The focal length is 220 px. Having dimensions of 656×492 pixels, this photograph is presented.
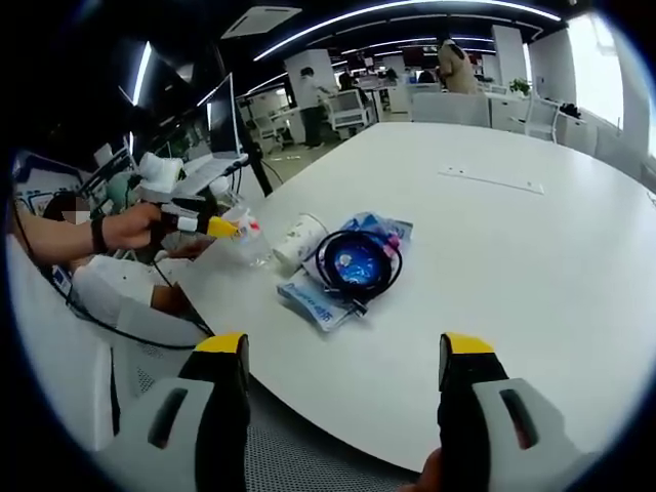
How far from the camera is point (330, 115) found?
2801 mm

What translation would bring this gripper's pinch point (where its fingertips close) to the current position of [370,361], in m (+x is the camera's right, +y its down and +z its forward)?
(0.025, 0.084, 0.091)

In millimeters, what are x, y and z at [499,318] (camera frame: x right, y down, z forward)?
(203, 99, 205)

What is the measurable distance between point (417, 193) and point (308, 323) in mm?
355

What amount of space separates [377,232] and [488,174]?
0.385 m

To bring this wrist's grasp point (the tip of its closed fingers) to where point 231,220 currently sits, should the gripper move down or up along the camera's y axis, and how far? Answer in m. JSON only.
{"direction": "up", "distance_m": 0.086}

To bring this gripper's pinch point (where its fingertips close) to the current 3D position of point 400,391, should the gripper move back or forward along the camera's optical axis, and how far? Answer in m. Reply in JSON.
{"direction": "forward", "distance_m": 0.055}

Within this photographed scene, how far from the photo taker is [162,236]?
28.1cm

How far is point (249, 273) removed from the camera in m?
0.384

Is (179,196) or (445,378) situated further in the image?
(179,196)

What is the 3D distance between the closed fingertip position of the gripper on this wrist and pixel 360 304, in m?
0.129

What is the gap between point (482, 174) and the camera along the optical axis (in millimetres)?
457

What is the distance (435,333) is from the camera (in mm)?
223

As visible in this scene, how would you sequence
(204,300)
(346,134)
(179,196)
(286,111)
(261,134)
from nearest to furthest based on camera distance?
(179,196), (204,300), (346,134), (286,111), (261,134)

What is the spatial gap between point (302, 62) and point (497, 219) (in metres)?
5.542

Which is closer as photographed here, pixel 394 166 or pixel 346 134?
pixel 394 166

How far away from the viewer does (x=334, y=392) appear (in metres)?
0.199

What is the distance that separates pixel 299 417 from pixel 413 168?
597mm

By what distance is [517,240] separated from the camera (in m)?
0.282

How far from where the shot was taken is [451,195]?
41.9 cm

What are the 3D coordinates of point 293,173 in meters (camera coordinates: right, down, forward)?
(-0.624, -0.919, 2.867)

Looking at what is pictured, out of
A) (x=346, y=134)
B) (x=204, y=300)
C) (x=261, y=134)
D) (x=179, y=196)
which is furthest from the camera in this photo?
(x=261, y=134)

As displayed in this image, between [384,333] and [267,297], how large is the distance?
19.4cm

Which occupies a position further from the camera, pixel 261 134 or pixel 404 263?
pixel 261 134

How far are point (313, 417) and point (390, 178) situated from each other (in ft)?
1.719

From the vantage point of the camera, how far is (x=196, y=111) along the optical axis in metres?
3.625

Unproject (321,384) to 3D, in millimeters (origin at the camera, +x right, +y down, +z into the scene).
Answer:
(-20, 167, 208)
